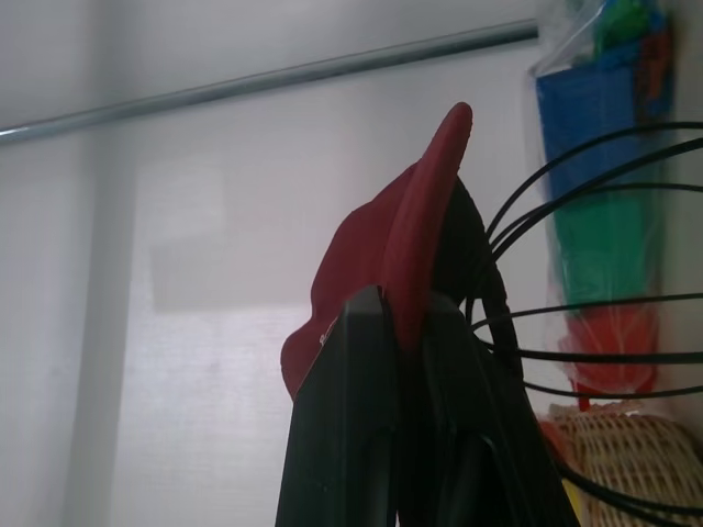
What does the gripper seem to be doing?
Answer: Handling a red cap
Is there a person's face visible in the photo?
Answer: No, there is no face visible in the photo.
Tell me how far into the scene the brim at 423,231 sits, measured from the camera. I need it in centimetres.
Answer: 7.9 cm
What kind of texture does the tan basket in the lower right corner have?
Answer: A woven wicker texture
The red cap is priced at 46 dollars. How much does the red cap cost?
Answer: The red cap costs 46 dollars.
